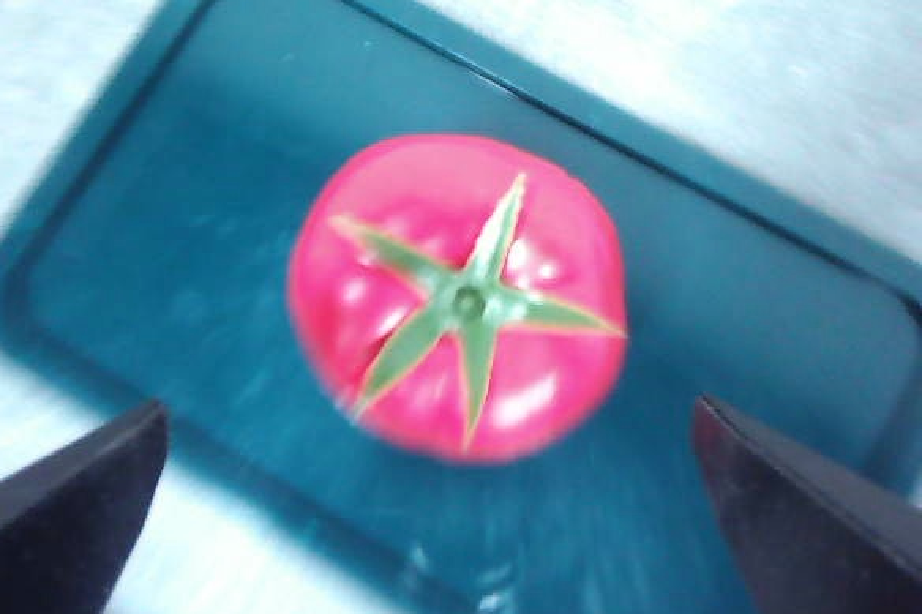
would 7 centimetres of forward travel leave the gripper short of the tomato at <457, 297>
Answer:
no
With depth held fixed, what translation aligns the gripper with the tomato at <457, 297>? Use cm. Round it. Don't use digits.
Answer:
right by zero centimetres, up by one centimetre
